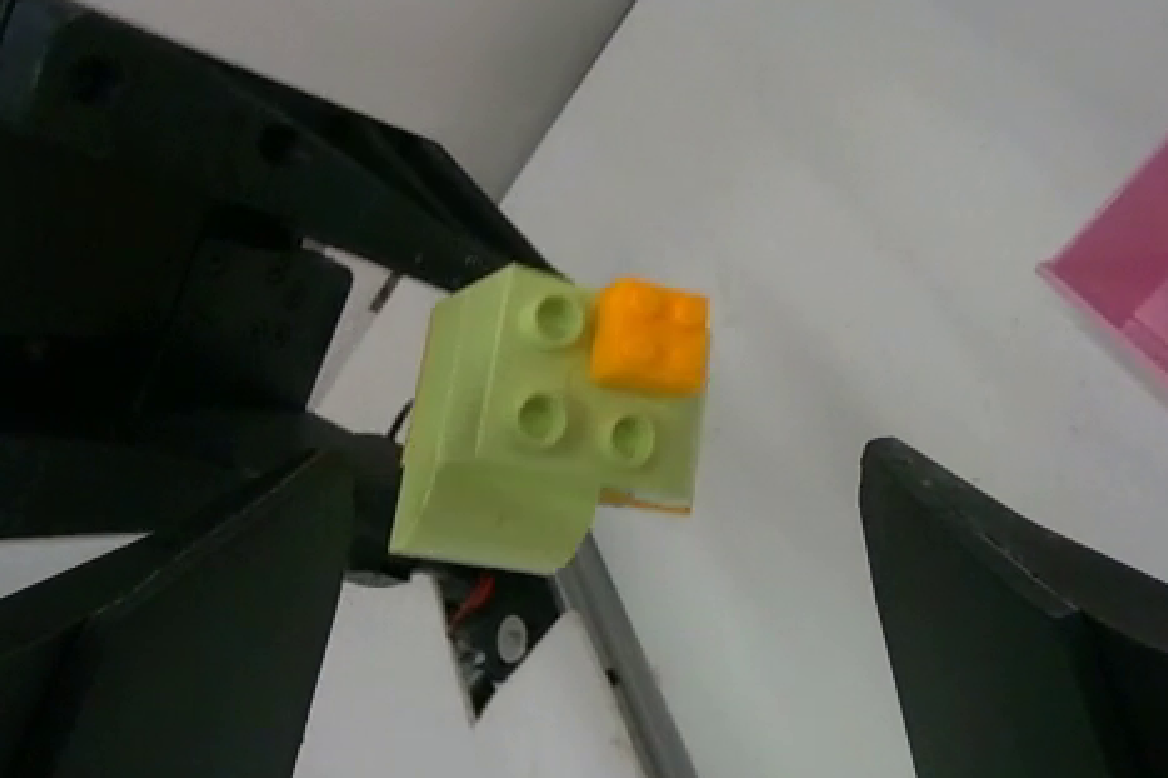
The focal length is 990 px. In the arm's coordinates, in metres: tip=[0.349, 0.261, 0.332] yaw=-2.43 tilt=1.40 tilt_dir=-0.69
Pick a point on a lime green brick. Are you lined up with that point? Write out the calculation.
Lime green brick: at (521, 441)
Where the gripper would land if lowered vertically: (698, 491)
Error right in the image ≈ -0.011 m
Error up in the image ≈ 0.004 m
Image right, in the arm's axes = (cos(yaw), sin(yaw)) = (cos(-2.43), sin(-2.43)) = (-0.757, -0.653)
Image up, in the arm's axes = (-sin(yaw), cos(yaw)) = (0.653, -0.757)
Move = error right × image right + error up × image up = -0.011 × (-0.757, -0.653) + 0.004 × (0.653, -0.757) = (0.011, 0.004) m
Goal = tip + move = (0.349, 0.261) + (0.011, 0.004) = (0.360, 0.265) m
Length of the move = √(0.011² + 0.004²) = 0.012 m
Lined up (within 0.02 m)? 0.012 < 0.02, so yes
